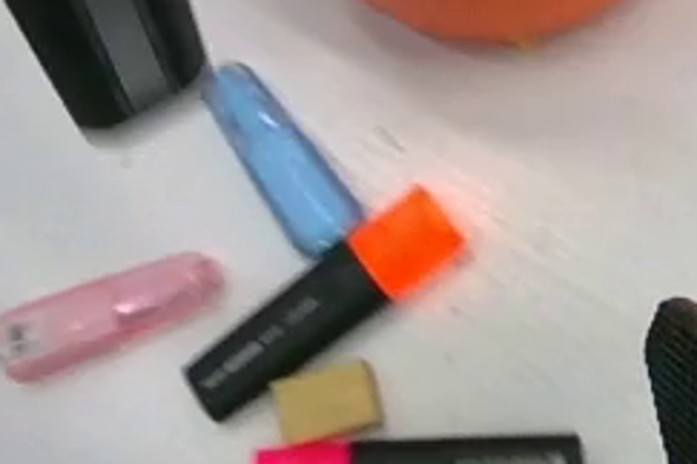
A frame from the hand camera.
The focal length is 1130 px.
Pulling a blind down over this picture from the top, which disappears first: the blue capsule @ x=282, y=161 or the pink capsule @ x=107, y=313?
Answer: the blue capsule
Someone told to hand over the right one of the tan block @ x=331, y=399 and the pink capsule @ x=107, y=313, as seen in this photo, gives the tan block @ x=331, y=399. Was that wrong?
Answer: no
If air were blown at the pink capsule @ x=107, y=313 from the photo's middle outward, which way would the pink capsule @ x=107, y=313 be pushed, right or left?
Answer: left
